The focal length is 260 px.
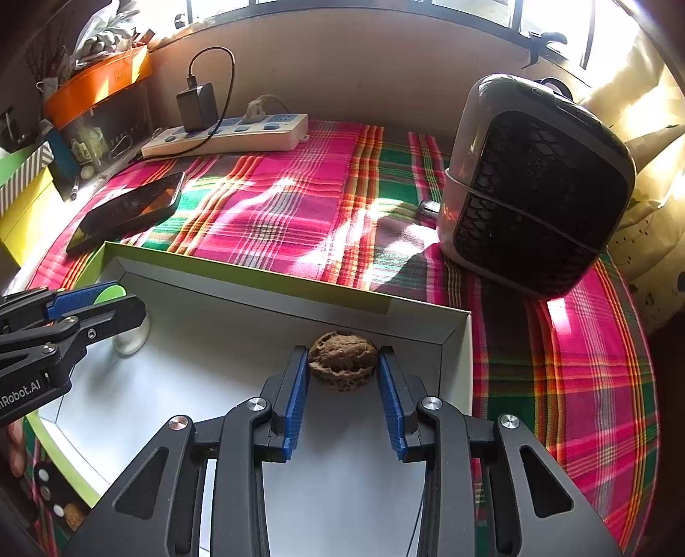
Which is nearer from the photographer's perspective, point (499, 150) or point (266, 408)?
point (266, 408)

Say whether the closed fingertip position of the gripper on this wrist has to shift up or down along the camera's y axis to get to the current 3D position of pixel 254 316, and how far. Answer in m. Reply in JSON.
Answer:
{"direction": "up", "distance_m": 0.020}

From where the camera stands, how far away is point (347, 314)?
0.417 ft

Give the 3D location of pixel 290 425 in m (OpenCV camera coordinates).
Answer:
(-0.015, 0.042, 0.072)

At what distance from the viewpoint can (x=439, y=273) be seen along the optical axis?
167mm

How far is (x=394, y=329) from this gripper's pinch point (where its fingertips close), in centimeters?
3.0

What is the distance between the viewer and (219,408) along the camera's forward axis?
11.3 cm

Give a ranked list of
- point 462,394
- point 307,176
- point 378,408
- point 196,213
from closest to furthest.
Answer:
point 462,394 → point 378,408 → point 196,213 → point 307,176

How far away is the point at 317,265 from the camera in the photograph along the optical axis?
0.560 ft

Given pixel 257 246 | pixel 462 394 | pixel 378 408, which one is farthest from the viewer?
pixel 257 246

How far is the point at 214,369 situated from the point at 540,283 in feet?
0.668

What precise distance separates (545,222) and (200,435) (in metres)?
0.182

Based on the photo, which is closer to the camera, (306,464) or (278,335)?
(306,464)

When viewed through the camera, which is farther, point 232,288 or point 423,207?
point 423,207

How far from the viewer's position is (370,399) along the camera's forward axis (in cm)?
12.0

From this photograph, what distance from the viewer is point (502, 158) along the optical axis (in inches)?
4.04

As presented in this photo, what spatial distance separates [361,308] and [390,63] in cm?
38.0

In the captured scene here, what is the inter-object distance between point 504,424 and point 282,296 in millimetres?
111

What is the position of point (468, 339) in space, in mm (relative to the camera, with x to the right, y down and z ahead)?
(55, 22, 102)

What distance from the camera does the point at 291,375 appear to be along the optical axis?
0.310 ft

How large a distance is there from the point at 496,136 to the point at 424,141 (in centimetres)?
25.4

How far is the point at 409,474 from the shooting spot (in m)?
0.097

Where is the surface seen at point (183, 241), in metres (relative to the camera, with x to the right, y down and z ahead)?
(-0.126, -0.037, 0.182)

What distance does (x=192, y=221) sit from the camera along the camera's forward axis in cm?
19.6

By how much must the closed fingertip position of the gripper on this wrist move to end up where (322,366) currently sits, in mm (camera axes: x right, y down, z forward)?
(-8, -4, -23)

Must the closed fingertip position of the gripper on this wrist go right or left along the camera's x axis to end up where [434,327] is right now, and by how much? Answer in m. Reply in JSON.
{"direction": "right", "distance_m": 0.044}

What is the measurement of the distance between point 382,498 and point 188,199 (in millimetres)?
278
